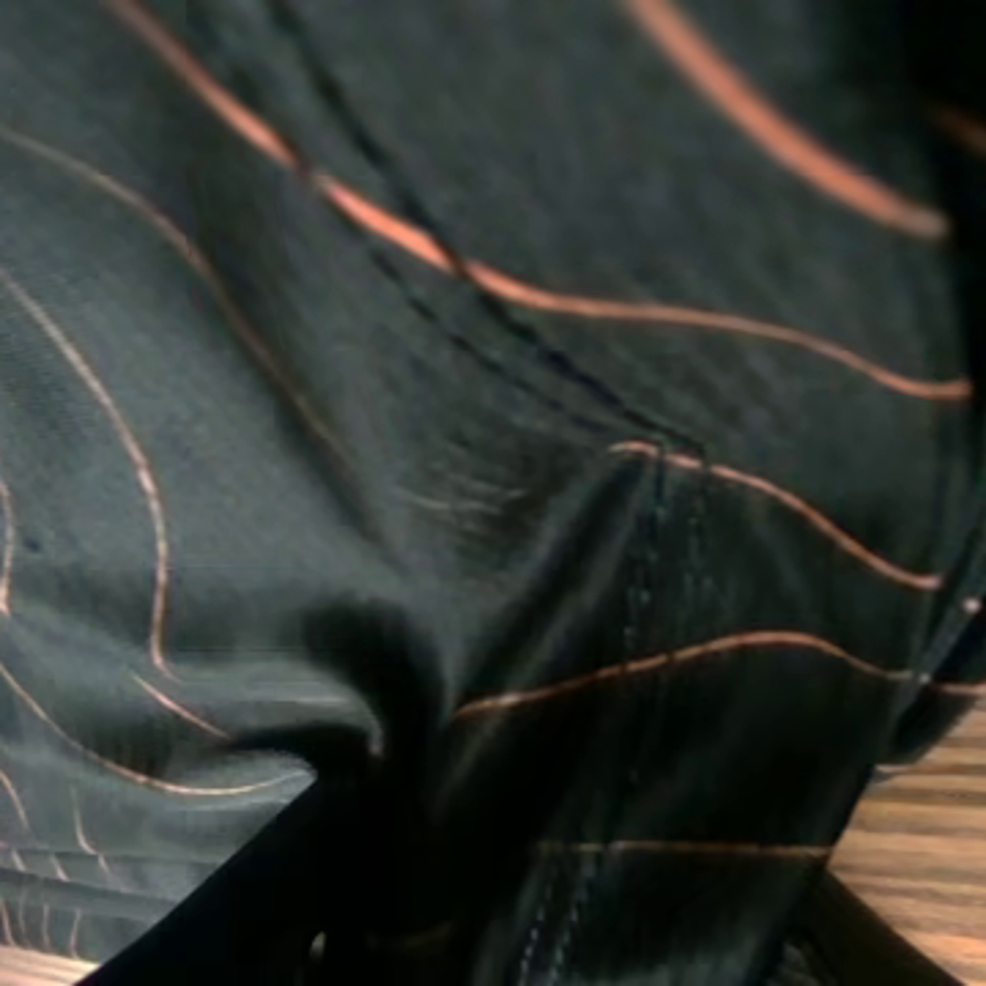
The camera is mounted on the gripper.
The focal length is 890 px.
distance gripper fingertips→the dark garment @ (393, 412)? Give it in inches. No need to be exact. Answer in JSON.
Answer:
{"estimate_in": 2}
